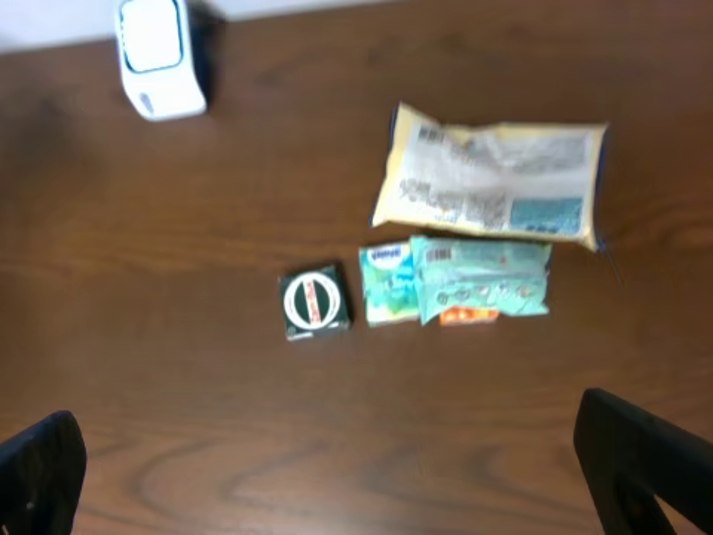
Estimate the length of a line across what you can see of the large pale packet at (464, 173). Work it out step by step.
True span ~ 19.3 cm
Edge pixels: (386, 165), (595, 187)
Apparent span = sqrt((595 - 386)**2 + (187 - 165)**2) = 210 px
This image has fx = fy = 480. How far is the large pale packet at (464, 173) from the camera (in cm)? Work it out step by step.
Depth = focal length * true span / apparent span = 480 * 19.3 / 210 = 44.1 cm
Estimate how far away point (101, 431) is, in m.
0.50
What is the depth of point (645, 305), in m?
0.44
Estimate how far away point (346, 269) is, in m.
0.50
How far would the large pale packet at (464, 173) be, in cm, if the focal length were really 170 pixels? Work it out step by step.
Depth = focal length * true span / apparent span = 170 * 19.3 / 210 = 15.6 cm
